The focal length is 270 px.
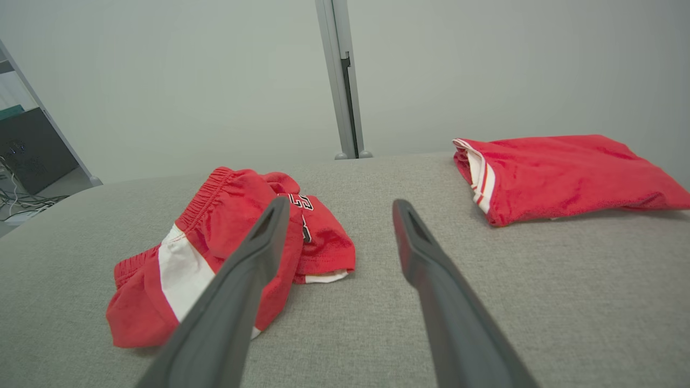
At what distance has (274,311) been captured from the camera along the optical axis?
8.12 inches

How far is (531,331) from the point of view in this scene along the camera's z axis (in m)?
0.178

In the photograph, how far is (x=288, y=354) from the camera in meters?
0.192

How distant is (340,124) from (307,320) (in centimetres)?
58.7

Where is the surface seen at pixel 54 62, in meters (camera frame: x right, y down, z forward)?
(-0.863, -0.378, 0.742)

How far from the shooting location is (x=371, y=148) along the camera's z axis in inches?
29.59

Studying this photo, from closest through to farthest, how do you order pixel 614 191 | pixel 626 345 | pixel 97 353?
pixel 626 345
pixel 97 353
pixel 614 191

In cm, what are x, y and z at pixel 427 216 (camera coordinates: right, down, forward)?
(9.2, 3.0, 28.9)

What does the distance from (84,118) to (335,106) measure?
84.0 centimetres

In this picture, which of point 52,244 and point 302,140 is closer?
point 52,244

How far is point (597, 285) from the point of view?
197 mm

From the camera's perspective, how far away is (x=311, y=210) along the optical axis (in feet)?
0.822

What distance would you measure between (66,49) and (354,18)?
0.830 m

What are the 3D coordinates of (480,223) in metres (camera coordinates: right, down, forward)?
(0.141, 0.035, 0.270)

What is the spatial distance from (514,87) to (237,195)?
26.22 inches

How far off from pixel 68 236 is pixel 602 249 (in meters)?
0.656

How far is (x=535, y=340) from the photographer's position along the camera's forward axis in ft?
0.568

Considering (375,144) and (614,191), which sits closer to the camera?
(614,191)

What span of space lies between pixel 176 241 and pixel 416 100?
0.608 m

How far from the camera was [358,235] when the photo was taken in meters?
0.280

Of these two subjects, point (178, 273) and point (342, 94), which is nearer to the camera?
point (178, 273)

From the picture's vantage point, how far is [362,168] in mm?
421

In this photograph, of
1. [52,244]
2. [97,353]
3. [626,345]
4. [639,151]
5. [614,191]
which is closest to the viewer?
[626,345]
